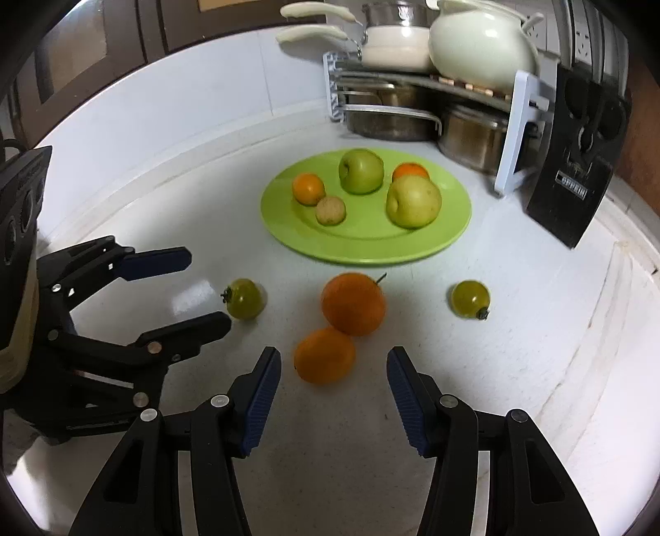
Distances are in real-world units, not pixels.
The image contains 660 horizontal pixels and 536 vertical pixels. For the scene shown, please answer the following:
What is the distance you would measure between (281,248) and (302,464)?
179mm

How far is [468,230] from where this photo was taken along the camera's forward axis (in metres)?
0.228

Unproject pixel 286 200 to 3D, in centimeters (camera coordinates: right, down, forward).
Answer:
(-5.0, -8.8, 25.6)

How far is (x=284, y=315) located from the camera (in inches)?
7.25

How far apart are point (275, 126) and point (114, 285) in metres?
0.416

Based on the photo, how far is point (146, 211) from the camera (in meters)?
0.328

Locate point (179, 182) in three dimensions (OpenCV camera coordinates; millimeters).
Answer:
(-284, -187, 379)

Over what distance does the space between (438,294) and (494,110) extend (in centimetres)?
30.9

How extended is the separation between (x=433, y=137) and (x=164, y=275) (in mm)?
470

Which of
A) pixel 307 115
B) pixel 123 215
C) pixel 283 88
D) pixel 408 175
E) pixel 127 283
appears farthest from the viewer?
pixel 307 115

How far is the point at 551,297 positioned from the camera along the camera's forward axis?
0.168 m

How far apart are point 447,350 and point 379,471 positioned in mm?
89

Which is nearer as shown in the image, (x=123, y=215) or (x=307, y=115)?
(x=123, y=215)

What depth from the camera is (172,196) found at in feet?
1.121

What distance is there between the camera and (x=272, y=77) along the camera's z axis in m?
0.370

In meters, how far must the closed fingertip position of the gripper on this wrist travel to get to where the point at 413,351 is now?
0.059

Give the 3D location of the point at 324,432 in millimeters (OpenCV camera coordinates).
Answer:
(-5, 86, 130)

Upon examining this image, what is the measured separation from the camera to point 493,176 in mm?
303

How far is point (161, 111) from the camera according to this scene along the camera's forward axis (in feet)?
0.997

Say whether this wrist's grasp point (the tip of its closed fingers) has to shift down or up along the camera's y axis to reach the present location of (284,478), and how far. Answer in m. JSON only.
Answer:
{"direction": "down", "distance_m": 0.075}

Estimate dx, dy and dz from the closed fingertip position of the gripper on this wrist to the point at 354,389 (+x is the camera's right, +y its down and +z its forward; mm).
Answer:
(11, 28, 16)

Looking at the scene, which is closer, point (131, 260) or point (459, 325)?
point (131, 260)

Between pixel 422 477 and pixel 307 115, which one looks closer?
pixel 422 477

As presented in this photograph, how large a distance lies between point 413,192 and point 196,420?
208 millimetres

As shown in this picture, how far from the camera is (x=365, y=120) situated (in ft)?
1.230

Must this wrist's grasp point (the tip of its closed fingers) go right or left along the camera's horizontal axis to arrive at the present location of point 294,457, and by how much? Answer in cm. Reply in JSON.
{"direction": "left", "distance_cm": 2.4}

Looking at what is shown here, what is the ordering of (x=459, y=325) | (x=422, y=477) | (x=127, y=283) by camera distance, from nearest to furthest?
(x=422, y=477) → (x=459, y=325) → (x=127, y=283)
